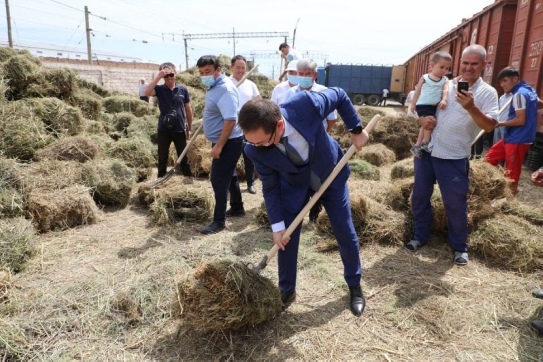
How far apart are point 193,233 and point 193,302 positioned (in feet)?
6.81

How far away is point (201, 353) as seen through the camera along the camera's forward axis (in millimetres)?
2426

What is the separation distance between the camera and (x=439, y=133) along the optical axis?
342 centimetres

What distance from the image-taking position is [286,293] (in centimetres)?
288

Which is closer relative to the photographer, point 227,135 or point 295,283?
point 295,283

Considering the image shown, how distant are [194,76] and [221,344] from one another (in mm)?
11052

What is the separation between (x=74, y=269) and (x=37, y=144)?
2.64 metres

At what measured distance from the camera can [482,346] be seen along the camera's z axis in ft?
8.14

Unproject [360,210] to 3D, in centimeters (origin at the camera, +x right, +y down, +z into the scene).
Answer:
(101, 33, 409)

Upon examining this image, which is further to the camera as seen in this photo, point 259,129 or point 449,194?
point 449,194

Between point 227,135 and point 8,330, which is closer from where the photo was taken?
point 8,330

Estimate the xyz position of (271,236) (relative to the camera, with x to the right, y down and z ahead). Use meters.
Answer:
(0.00, 0.65, 4.20)

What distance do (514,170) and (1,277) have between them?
5977mm

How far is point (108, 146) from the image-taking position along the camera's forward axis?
639 cm

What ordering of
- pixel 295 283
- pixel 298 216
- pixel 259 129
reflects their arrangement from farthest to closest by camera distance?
1. pixel 295 283
2. pixel 298 216
3. pixel 259 129

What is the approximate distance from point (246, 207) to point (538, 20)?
620 cm

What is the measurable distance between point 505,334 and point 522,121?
11.1 ft

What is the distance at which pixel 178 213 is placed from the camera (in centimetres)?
470

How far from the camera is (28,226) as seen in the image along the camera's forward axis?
3.69m

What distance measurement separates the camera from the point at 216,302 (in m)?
2.31

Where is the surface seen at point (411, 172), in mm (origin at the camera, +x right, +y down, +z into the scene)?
(2131, -135, 5500)

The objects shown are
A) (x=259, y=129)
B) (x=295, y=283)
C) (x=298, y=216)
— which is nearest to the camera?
(x=259, y=129)

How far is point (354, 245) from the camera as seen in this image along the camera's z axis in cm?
277
